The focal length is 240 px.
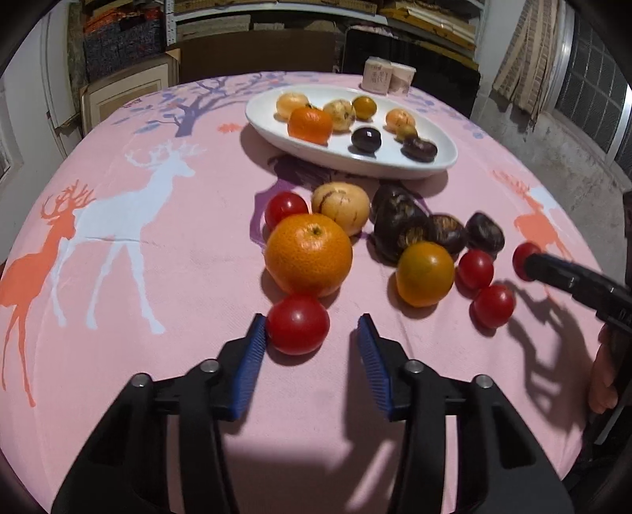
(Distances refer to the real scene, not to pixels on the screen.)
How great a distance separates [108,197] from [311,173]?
0.21m

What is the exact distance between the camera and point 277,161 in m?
0.22

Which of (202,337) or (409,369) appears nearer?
(409,369)

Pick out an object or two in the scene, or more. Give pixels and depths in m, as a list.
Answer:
- pale striped fruit (341,206): 0.146 m
- white oval plate (395,164): 0.174 m

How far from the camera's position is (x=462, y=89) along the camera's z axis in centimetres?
108.9

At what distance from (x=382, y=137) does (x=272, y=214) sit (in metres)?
0.21

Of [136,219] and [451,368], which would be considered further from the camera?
[136,219]

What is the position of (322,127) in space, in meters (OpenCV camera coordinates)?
(0.009, -0.127, 0.208)

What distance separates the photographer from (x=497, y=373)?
0.378 ft

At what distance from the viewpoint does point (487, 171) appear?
0.29 m

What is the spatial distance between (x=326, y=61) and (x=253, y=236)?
1366mm

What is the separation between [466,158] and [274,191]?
0.31 meters

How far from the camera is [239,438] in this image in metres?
0.09

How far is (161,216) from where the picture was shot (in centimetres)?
16.5

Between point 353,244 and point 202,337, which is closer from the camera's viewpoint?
point 202,337

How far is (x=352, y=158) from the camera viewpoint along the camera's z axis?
172 millimetres

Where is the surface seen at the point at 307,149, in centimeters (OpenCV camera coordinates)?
(-0.4, -8.9, 17.9)

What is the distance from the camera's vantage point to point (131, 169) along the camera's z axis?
0.653 ft
